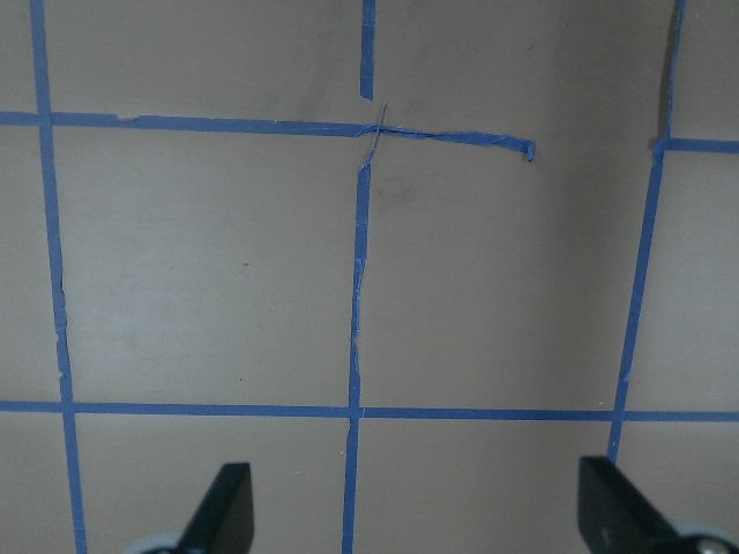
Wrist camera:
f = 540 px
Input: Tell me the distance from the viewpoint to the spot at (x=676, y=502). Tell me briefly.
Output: It's 20.0 in away.
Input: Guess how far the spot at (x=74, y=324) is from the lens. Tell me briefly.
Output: Roughly 17.5 in.
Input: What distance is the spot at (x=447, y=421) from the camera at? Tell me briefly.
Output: The spot at (x=447, y=421) sits about 18.8 in away.
